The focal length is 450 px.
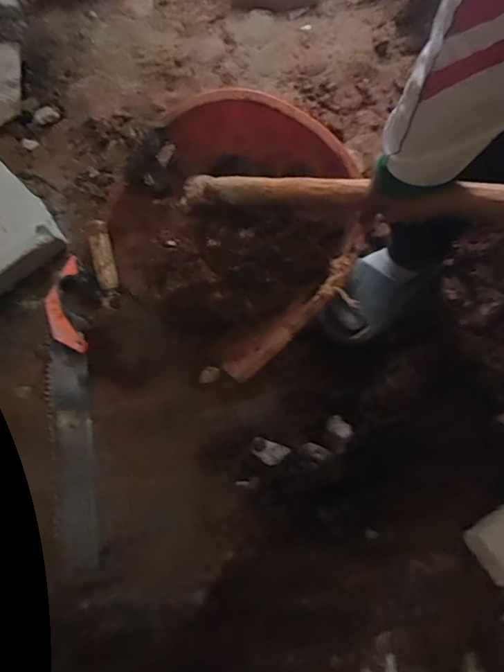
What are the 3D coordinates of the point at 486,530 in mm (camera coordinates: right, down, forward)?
(345, 286, 663)

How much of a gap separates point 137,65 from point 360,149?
0.500 m

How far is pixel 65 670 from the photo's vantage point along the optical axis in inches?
27.10

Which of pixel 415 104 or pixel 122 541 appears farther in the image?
pixel 122 541

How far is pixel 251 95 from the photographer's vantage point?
0.711 metres

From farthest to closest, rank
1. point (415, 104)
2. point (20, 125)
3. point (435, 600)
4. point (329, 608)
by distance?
1. point (20, 125)
2. point (329, 608)
3. point (435, 600)
4. point (415, 104)

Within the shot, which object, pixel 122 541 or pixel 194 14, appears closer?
pixel 122 541

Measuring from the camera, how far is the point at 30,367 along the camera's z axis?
31.06 inches

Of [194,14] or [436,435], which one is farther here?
[194,14]

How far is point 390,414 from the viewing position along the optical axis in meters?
0.747

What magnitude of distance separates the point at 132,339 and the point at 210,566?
388mm

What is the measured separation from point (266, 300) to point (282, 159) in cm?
25.7

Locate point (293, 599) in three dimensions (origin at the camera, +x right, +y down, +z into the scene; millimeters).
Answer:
(71, 454, 776)

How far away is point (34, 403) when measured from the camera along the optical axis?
0.765m

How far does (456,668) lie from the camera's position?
2.110ft

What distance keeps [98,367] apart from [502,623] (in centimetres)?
73.9

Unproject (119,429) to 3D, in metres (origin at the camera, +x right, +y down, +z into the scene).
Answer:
(-0.223, 0.157, 0.758)

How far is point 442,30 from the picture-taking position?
319 millimetres

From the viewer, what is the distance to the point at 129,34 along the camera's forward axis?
0.960 metres

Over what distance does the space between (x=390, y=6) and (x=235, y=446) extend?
97.5cm

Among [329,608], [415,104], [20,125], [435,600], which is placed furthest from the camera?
[20,125]

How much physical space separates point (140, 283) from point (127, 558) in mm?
467

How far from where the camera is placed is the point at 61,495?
2.384ft
